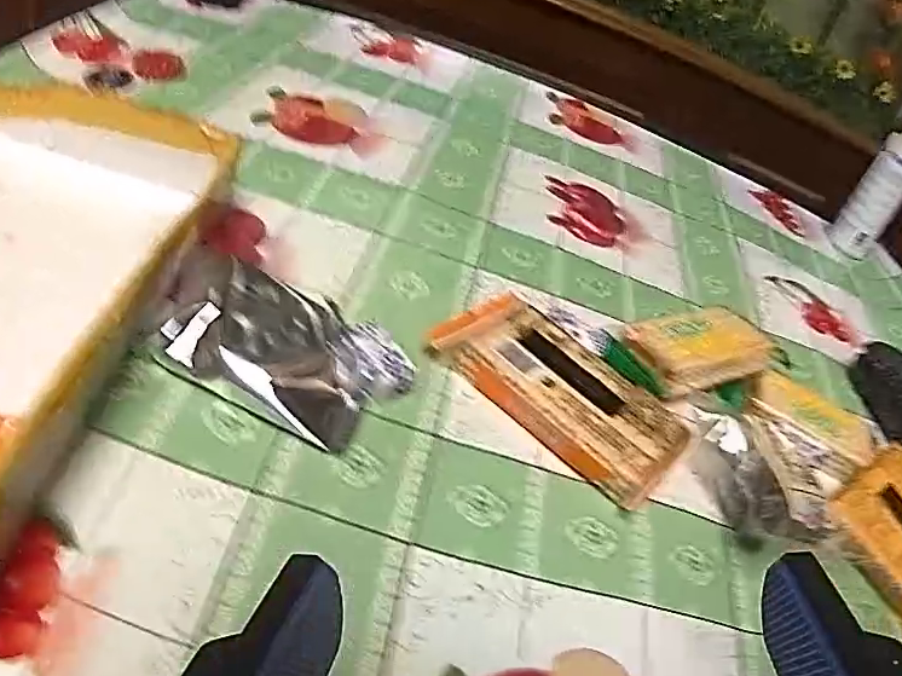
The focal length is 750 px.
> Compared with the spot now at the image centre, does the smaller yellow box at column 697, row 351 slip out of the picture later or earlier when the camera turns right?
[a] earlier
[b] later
[b]
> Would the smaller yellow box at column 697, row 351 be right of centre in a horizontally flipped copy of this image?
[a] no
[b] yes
[a]
